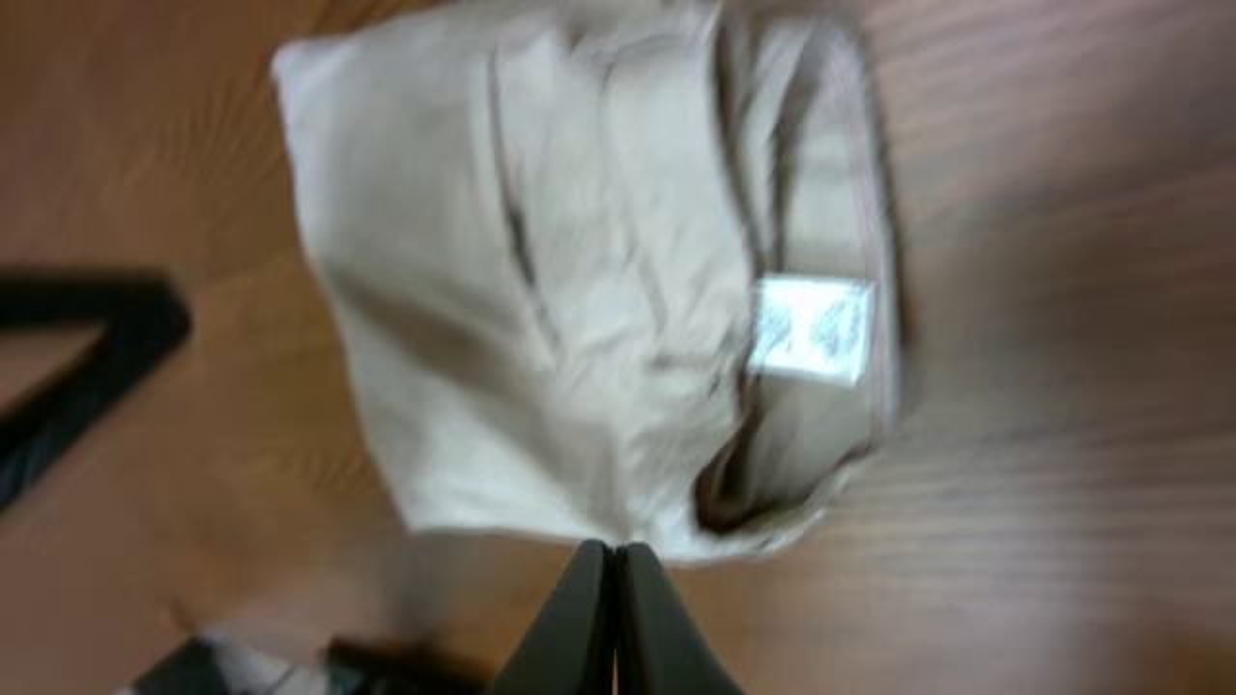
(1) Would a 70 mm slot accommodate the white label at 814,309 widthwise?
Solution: yes
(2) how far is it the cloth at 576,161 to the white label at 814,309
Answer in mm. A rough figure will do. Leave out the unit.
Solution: 114
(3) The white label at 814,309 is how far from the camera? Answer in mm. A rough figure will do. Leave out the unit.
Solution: 237
